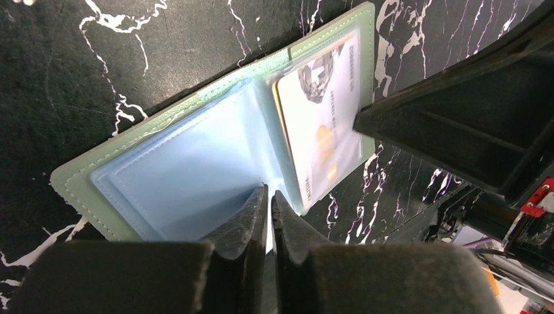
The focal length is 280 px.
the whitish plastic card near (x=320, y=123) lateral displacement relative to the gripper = Right by 2.9 centimetres
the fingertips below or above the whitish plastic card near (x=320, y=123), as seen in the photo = Below
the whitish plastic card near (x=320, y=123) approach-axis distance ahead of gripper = 3.2 centimetres
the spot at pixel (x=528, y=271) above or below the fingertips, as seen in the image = Below
